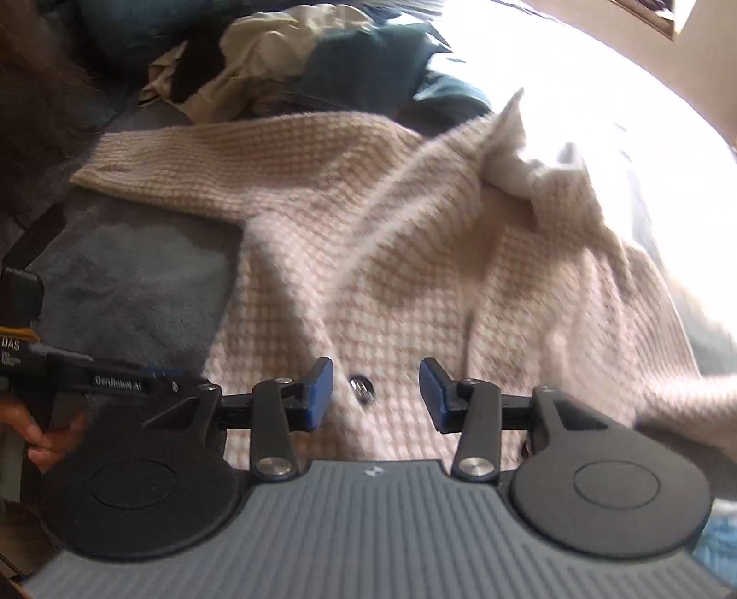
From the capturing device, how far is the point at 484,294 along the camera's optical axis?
0.304 metres

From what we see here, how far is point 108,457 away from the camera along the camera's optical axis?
5.0cm

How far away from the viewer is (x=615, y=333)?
29.3cm

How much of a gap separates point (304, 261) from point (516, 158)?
23.2cm

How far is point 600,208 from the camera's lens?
30.7 centimetres

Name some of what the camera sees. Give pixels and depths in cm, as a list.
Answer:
- dark button (361, 389): 25.6 cm
- jacket (391, 258): 30.0 cm

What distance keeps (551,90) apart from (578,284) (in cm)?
41.1

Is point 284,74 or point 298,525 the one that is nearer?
point 298,525

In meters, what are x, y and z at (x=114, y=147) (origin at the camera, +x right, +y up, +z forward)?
(-0.390, 0.237, 0.380)

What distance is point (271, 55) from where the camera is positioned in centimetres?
35.9

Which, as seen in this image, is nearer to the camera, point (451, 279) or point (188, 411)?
point (188, 411)

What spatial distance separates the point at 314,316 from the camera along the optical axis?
273 millimetres

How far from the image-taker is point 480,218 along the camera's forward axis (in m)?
0.314

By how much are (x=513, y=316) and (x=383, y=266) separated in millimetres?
125

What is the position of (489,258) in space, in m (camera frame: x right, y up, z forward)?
(0.113, 0.043, 0.317)

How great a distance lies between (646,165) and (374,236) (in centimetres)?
51.3

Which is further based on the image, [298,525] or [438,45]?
[438,45]

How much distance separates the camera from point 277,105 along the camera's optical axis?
0.396 meters
